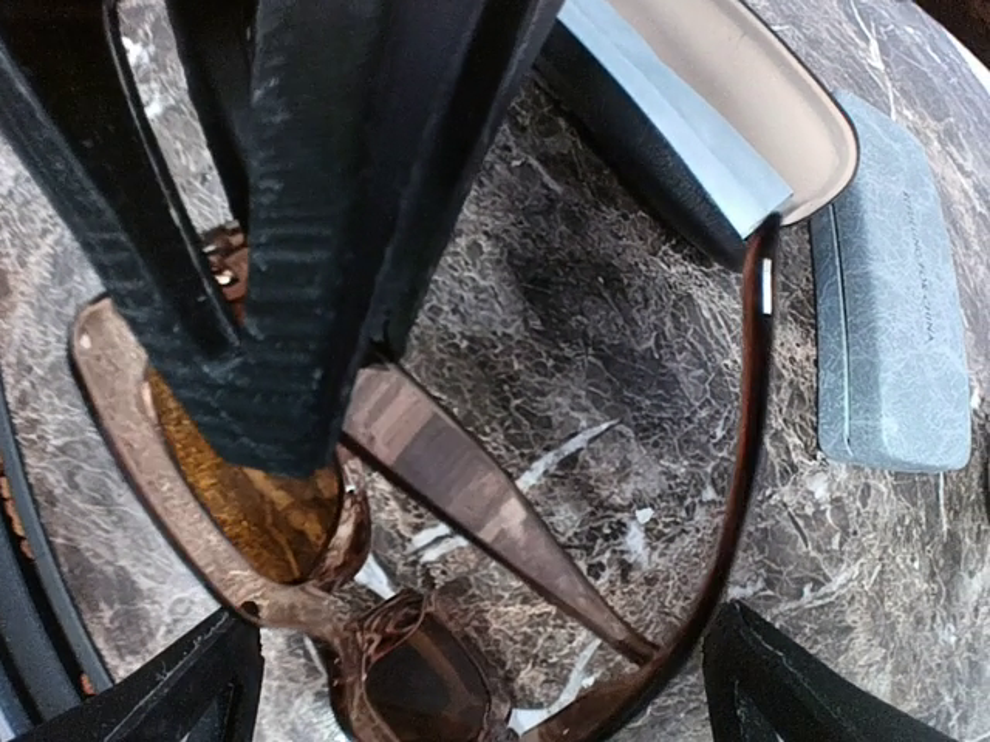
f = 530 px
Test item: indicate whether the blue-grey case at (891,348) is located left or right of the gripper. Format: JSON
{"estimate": "right"}
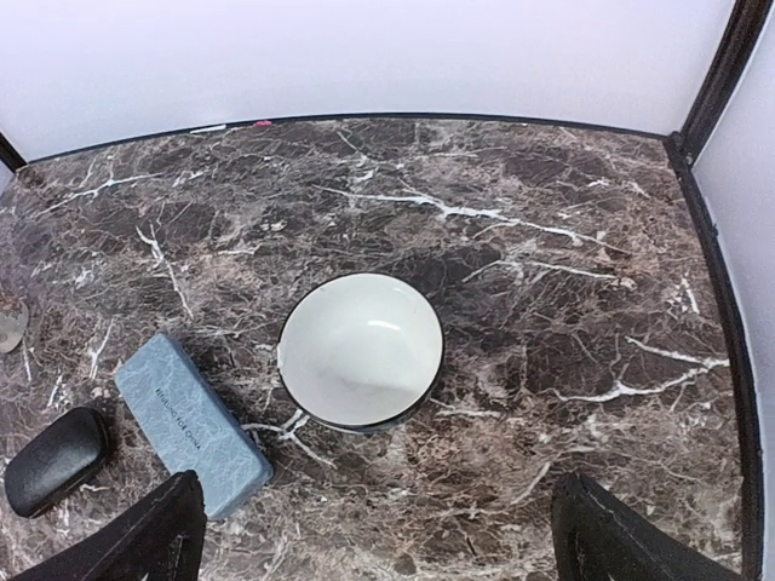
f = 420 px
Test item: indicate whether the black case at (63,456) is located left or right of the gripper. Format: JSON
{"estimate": "left"}
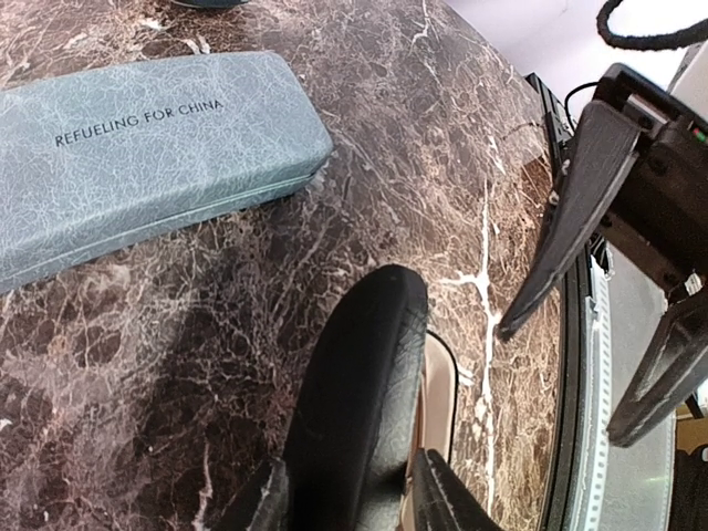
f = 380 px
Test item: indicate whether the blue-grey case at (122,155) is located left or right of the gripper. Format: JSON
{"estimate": "left"}
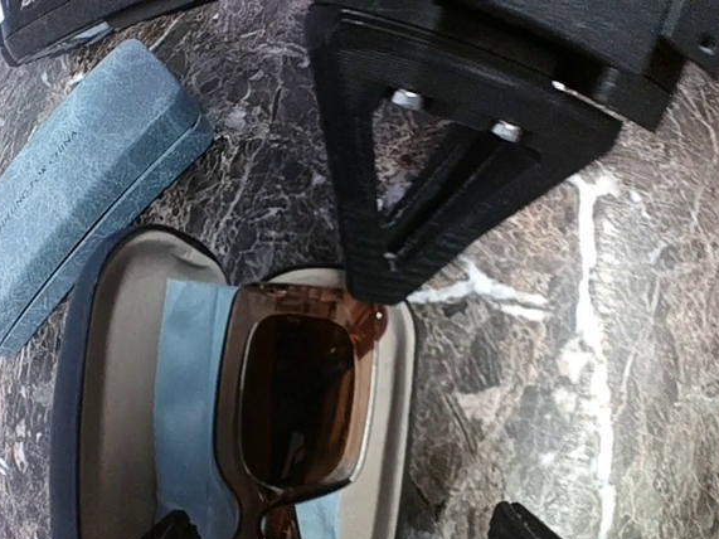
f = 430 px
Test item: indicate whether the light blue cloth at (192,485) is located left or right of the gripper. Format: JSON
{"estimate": "left"}
